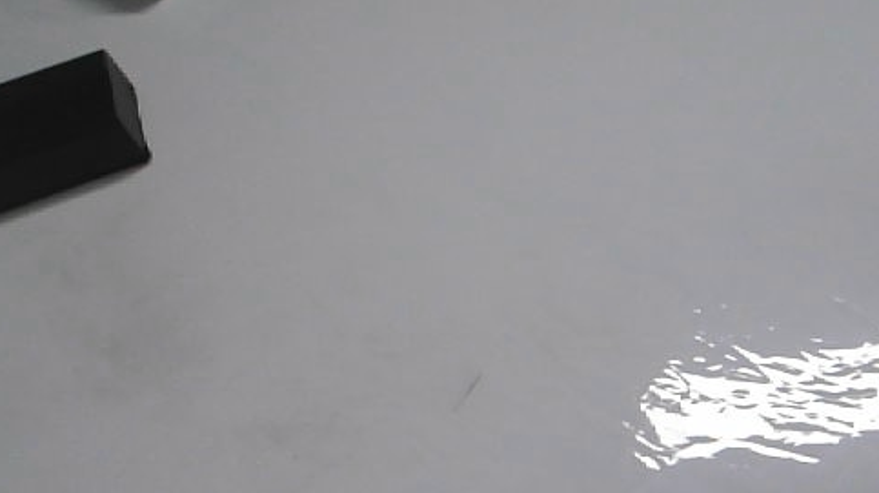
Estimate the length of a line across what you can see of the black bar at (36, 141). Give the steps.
Real span ≈ 5.2 cm
Edge pixels: (15, 78), (55, 195)
Span in the image = √((55 − 15)² + (195 − 78)²) = 124 px
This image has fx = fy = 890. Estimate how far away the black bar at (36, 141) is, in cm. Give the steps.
Depth = focal length × real span ÷ span in the image = 890 × 5.2 ÷ 124 = 37.3 cm
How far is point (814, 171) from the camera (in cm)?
36.7
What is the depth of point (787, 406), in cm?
31.9
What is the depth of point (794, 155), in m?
0.37
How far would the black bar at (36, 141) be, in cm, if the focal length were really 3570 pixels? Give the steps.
Depth = focal length × real span ÷ span in the image = 3570 × 5.2 ÷ 124 = 149.7 cm
